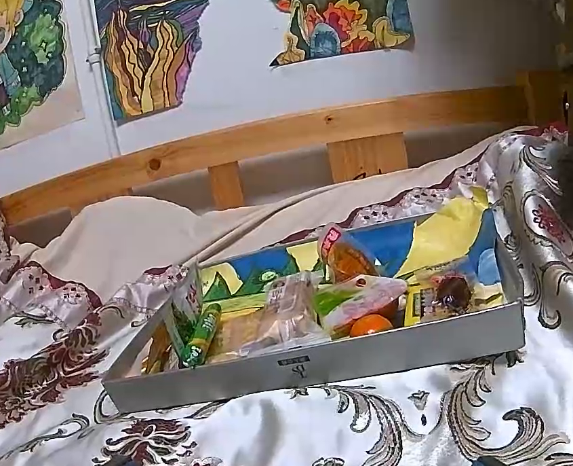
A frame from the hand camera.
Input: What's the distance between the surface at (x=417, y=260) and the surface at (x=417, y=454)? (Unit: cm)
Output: About 28 cm.
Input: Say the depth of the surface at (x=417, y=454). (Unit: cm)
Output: About 27 cm.
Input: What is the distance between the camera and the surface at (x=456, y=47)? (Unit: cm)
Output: About 78 cm.
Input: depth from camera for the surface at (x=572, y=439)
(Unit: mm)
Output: About 239 mm.
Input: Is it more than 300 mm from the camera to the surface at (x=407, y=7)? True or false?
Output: True.
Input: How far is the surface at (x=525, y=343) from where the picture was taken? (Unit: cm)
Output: About 32 cm.
